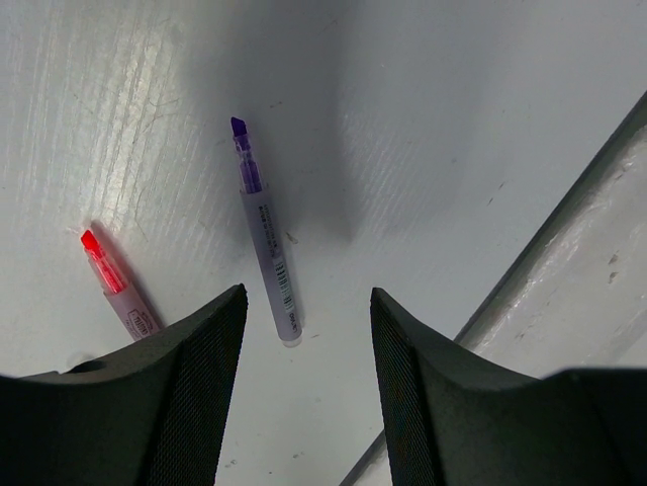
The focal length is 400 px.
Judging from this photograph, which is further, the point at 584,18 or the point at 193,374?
the point at 584,18

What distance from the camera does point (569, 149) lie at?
16.5cm

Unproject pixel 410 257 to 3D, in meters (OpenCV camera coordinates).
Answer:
(0.041, 0.006, 0.181)

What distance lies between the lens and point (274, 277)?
0.551 feet

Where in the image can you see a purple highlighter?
(265, 231)

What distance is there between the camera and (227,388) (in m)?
0.126

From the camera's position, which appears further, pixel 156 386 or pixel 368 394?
pixel 368 394

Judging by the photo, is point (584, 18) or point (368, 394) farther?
point (368, 394)

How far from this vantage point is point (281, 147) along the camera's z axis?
145 millimetres

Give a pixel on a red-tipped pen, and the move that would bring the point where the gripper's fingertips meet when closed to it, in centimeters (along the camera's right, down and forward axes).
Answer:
[116,286], offset (-7.6, -0.2, 0.8)

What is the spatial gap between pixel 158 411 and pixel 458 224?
0.142m

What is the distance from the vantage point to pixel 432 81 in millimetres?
141

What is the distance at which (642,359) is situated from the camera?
0.262m

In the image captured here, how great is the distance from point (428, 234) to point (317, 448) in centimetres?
16.1

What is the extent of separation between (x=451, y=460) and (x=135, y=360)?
61 mm

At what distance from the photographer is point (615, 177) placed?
172mm

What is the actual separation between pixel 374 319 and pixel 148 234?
93 mm

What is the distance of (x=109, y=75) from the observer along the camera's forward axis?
12.3cm

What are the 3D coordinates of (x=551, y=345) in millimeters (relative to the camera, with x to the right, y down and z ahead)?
(132, 57, 225)
